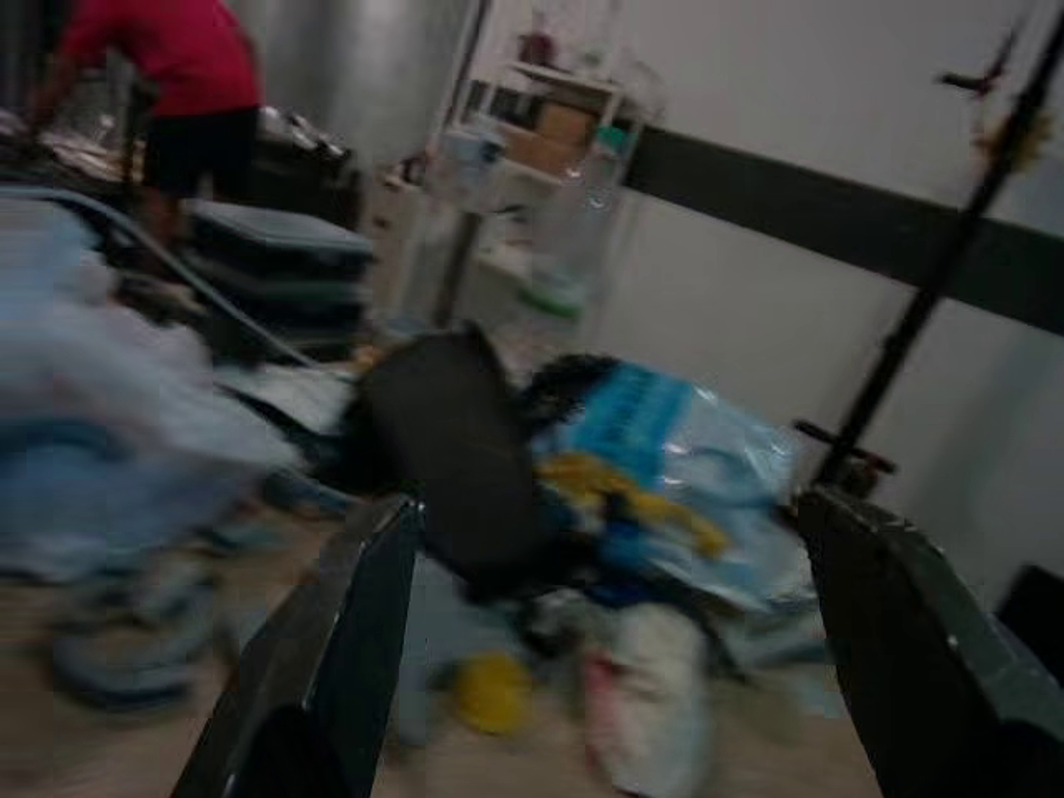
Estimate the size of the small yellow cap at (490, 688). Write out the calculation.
True size ≈ 3.7 cm
Edge pixels: (480, 732), (499, 651)
Size in the image = √((499 − 480)² + (732 − 651)²) = 83 px
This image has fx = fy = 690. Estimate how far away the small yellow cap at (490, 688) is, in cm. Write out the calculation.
Distance from the camera = focal length × true size ÷ size in the image = 690 × 3.7 ÷ 83 = 30.8 cm
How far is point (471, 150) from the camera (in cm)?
69.7
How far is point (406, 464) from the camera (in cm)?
37.4
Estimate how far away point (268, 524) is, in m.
0.362
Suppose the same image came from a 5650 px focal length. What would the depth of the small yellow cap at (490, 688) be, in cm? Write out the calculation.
Distance from the camera = focal length × true size ÷ size in the image = 5650 × 3.7 ÷ 83 = 251.9 cm
